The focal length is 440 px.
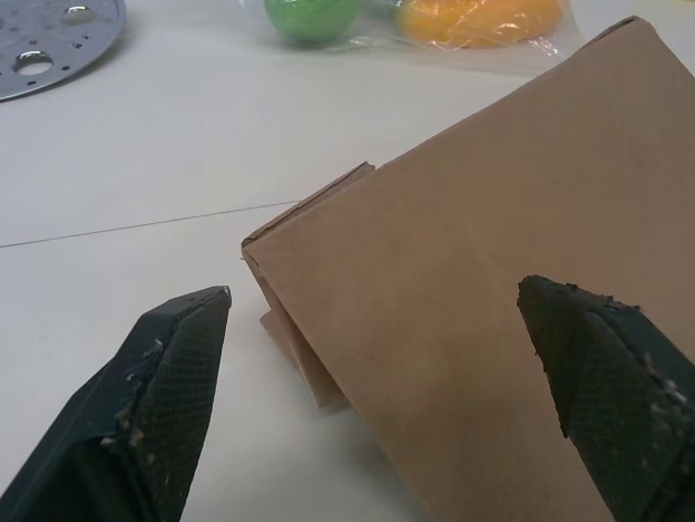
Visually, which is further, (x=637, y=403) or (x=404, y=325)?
(x=404, y=325)

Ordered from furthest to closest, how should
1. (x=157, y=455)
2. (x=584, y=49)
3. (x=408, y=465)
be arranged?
1. (x=584, y=49)
2. (x=408, y=465)
3. (x=157, y=455)

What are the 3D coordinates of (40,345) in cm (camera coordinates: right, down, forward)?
(-12.7, 3.5, 17.9)

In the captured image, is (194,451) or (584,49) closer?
(194,451)

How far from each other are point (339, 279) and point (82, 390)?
0.223ft

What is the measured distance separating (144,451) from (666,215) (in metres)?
0.173

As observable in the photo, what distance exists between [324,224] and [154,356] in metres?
0.063

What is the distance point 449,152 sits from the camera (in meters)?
0.136

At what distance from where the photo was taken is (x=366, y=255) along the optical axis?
0.121 metres

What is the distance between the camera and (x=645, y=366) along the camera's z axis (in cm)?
6.4

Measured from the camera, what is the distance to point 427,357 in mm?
116

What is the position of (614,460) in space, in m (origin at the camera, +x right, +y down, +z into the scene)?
(0.043, 0.032, 0.070)

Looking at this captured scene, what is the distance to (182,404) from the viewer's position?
0.233 ft

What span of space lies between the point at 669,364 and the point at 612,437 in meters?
0.016

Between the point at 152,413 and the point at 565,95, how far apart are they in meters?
0.153

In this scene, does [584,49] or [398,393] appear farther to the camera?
[584,49]

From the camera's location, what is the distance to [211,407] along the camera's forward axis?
0.089 meters

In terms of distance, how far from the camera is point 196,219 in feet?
0.740

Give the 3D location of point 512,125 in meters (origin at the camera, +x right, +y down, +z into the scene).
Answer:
(0.054, -0.044, 0.142)

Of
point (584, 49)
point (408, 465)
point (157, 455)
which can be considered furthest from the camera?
point (584, 49)

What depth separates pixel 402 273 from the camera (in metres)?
0.123

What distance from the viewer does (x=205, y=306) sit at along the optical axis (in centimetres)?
8.5

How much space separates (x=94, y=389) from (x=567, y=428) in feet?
0.272
